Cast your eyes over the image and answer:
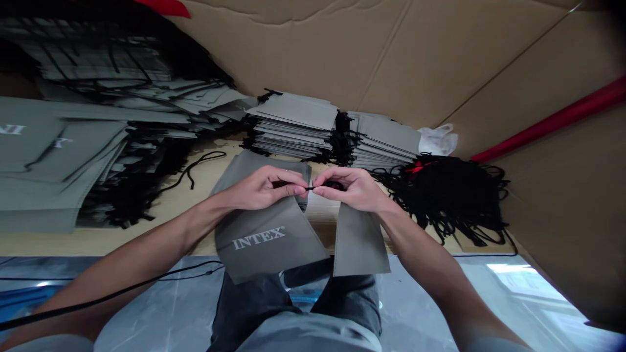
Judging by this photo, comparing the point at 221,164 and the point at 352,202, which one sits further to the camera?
the point at 221,164

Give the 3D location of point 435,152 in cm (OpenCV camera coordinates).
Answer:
(46.5, -12.4, 57.1)

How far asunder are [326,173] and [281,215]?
0.114 meters

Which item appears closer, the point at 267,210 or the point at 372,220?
the point at 267,210

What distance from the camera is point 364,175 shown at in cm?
23.1

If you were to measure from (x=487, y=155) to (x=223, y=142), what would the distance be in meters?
0.747

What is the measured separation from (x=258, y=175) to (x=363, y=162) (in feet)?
1.046

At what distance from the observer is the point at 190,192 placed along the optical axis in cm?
33.3

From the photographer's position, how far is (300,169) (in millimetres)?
407

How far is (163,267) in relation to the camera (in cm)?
21.8

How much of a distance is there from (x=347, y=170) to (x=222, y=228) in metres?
0.259

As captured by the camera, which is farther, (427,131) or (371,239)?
(427,131)

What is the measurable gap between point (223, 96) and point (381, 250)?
0.581m

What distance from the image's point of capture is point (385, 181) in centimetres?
45.0

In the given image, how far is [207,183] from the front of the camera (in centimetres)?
35.3

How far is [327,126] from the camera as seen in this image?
13.90 inches

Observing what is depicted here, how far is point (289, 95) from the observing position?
42.4cm

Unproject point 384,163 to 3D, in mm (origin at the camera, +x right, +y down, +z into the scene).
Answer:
(216, -53, 451)

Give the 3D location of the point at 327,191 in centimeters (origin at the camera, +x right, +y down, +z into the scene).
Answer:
(2.4, 2.9, 22.6)

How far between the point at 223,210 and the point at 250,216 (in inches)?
2.12

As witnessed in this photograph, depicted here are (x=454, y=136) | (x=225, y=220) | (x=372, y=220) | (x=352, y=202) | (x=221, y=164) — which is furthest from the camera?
(x=454, y=136)

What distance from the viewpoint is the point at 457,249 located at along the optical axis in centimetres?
34.1

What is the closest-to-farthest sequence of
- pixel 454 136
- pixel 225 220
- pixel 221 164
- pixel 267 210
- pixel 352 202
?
1. pixel 352 202
2. pixel 267 210
3. pixel 225 220
4. pixel 221 164
5. pixel 454 136
